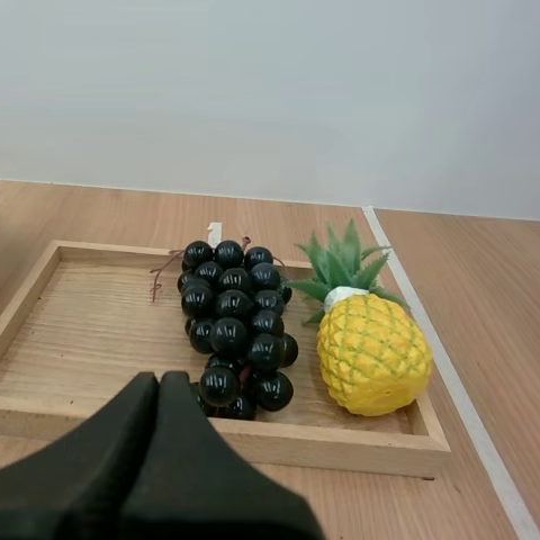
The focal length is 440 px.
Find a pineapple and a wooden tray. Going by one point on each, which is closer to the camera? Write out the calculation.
Pineapple: pixel (374, 351), depth ≈ 21.8 cm
Wooden tray: pixel (81, 326), depth ≈ 29.5 cm
Depths: 21.8 < 29.5
Answer: pineapple
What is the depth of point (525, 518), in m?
0.217
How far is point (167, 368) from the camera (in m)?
0.269
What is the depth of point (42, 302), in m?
0.312
